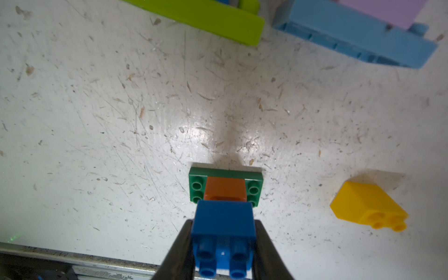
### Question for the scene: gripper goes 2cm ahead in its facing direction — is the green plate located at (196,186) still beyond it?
yep

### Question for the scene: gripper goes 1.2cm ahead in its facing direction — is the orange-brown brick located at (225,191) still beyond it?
yep

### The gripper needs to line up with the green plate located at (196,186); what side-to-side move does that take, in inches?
0.9 to the left

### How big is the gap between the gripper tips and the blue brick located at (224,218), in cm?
1.9

